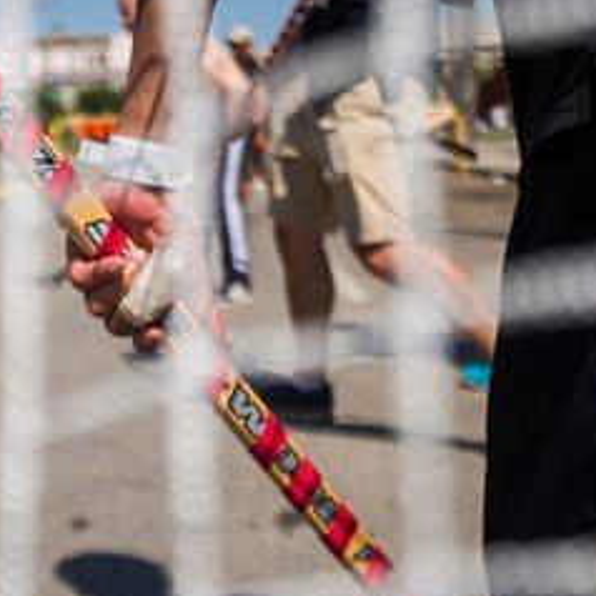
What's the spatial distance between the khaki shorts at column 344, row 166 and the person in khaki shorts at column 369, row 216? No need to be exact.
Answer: ~18 centimeters.
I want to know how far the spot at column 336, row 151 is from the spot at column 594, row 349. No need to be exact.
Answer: ~190 centimeters.
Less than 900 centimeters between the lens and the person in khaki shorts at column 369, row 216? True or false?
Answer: True.
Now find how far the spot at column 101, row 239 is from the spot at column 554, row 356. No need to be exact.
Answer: ~83 centimeters.
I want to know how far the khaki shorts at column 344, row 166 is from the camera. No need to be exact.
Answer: ~405 centimeters.
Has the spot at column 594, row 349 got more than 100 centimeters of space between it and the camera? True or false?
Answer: True.
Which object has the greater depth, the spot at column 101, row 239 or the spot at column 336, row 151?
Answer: The spot at column 336, row 151.
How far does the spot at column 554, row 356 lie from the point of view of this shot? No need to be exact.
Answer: ~230 centimeters.
